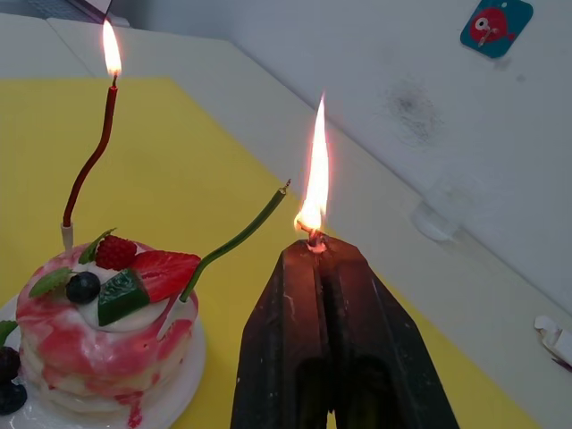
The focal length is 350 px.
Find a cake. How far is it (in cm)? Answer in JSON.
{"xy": [94, 307], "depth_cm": 15.4}
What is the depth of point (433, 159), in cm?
68.3
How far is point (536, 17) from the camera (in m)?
0.55
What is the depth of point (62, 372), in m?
0.15
